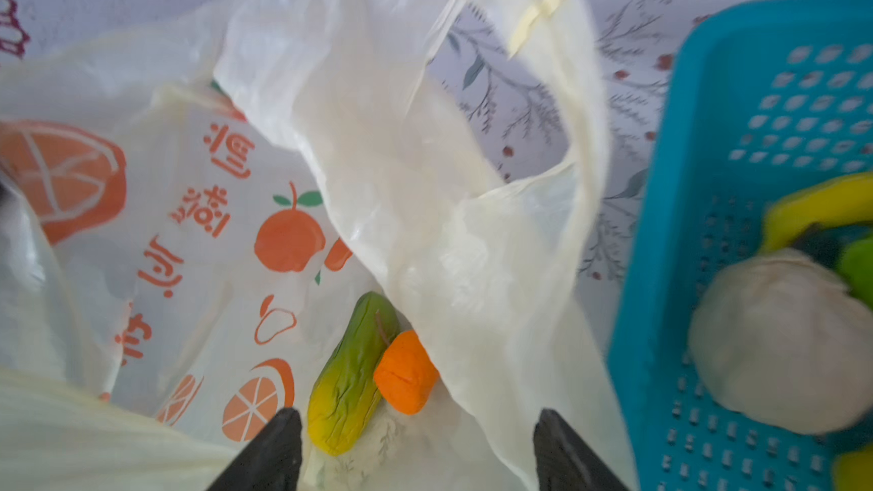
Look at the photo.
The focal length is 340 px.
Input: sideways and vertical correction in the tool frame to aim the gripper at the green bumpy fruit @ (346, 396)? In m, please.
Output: Left: 0.047 m; down: 0.106 m
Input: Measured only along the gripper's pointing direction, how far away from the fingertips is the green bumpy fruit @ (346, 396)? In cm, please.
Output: Approximately 9.7 cm
